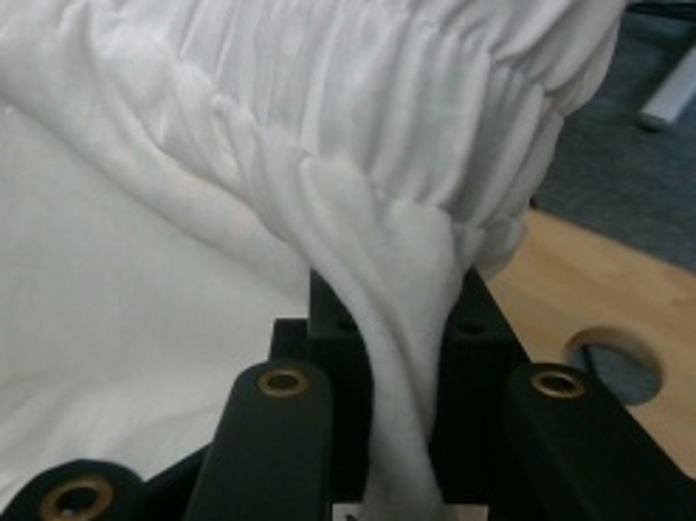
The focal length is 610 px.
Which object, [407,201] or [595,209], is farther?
[595,209]

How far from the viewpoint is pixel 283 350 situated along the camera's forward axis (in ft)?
0.270

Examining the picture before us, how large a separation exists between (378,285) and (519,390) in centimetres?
2.3

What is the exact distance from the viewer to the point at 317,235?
0.088 meters

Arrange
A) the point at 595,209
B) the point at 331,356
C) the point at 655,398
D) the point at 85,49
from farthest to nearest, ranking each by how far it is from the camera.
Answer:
the point at 595,209 → the point at 655,398 → the point at 85,49 → the point at 331,356

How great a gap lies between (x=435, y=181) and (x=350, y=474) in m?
0.042

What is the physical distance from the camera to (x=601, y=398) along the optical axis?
69 mm

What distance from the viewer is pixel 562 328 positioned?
349 millimetres

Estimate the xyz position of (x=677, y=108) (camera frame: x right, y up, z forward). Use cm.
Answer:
(75.9, 35.2, 143.9)

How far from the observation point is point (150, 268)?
0.435 ft

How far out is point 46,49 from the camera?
0.127 m

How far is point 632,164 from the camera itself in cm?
136.5

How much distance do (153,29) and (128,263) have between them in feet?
0.166

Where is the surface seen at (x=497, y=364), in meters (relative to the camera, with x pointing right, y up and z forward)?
(0.018, -0.013, 0.077)

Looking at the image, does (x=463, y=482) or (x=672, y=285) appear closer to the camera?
(x=463, y=482)

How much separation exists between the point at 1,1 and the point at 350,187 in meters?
0.097

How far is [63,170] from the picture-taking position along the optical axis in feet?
0.470
